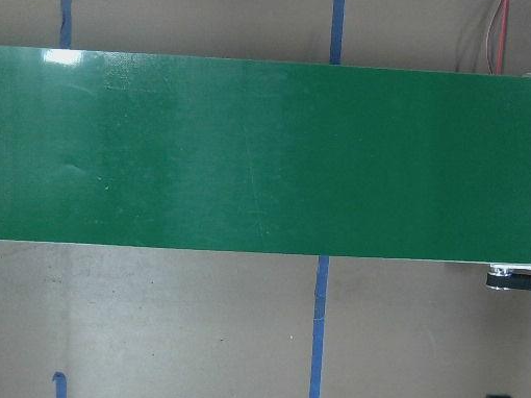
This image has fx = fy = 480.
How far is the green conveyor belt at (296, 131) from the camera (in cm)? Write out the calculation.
Physical size ≈ 14.5 cm
Edges: (290, 252), (300, 65)
Size in the image = √((300 − 290)² + (252 − 65)²) = 187 px
Distance = focal length × physical size ÷ size in the image = 480 × 14.5 ÷ 187 = 37.2 cm
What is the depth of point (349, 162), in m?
0.380
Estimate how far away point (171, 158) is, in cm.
37.6
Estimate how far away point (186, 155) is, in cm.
37.6
